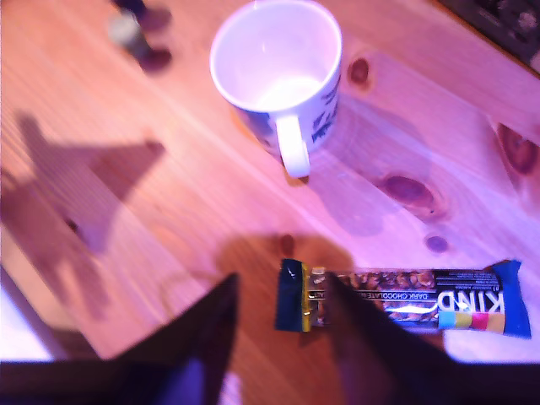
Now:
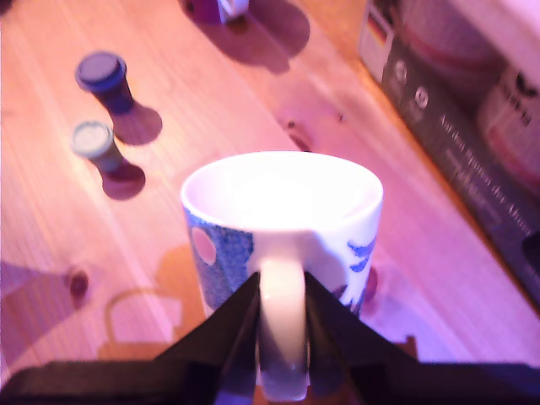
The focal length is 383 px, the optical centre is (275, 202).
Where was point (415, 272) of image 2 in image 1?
[397, 54]
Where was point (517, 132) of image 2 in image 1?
out of view
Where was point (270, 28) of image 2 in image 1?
out of view
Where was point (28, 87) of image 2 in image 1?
[60, 17]
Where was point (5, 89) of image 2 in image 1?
[43, 24]
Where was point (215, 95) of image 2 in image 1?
out of view
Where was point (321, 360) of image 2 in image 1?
on the gripper
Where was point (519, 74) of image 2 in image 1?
out of view
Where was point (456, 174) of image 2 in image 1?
out of view
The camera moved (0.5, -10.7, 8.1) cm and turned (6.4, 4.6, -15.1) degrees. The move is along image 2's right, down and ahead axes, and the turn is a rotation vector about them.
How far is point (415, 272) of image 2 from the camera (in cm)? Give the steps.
In image 1: (397, 54)
Lens distortion: small
Without the rotation = (397, 54) rotated by (-6.4, -4.6, 15.1) degrees = (388, 134)
Parallax in y = 134 − 272 = -138 px
Pixels from centre = 134 − 202 = -68 px
Depth = (focal length × move down − pixels from centre × move ahead) / parallax = (383 × (-10.7) − (-68) × 8.1) / (-138) = (-4098.1 − (-550.8)) / (-138) = -3547.3 / (-138) = 25.7 cm
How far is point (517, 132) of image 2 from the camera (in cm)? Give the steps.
In image 1: out of view, so can't triangulate
Depth by eye ≈ 21.8 cm
